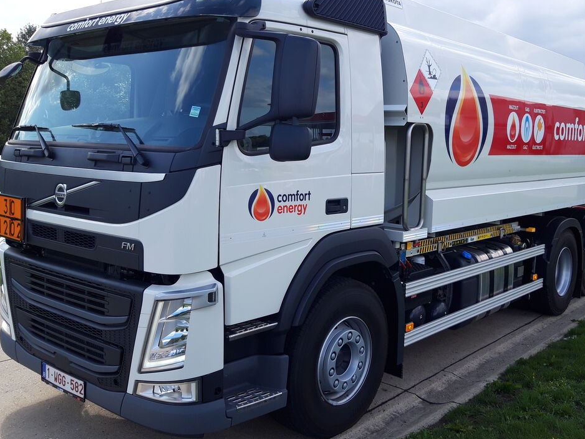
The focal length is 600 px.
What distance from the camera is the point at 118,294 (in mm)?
3333

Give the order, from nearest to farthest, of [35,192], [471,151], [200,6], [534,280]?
1. [200,6]
2. [35,192]
3. [471,151]
4. [534,280]

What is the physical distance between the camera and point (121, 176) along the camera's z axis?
3.27 metres

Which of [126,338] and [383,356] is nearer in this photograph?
[126,338]

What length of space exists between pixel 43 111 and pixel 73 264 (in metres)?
1.16

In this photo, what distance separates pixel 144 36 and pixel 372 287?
7.75ft

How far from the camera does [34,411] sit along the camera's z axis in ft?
15.1

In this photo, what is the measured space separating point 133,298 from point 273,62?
5.06 feet

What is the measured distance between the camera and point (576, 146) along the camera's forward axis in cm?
730

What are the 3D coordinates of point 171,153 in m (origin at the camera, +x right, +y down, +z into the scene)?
(-0.64, -0.35, 3.20)

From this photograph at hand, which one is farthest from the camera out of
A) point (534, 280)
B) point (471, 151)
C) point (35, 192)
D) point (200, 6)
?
point (534, 280)

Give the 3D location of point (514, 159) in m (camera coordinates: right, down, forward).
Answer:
(2.29, -0.61, 6.00)

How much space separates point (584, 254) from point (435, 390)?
406 cm

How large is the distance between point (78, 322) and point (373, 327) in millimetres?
1978

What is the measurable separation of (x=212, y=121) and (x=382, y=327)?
206 centimetres

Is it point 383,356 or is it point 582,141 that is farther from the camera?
point 582,141

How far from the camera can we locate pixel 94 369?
354 centimetres

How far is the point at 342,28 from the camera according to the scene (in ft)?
13.1

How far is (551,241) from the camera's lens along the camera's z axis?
6.92 metres

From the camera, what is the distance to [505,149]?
19.1ft

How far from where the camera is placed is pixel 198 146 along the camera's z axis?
321 centimetres

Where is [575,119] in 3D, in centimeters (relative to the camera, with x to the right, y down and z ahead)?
(354, -125, 721)

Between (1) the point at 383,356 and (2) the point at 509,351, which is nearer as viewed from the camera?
(1) the point at 383,356
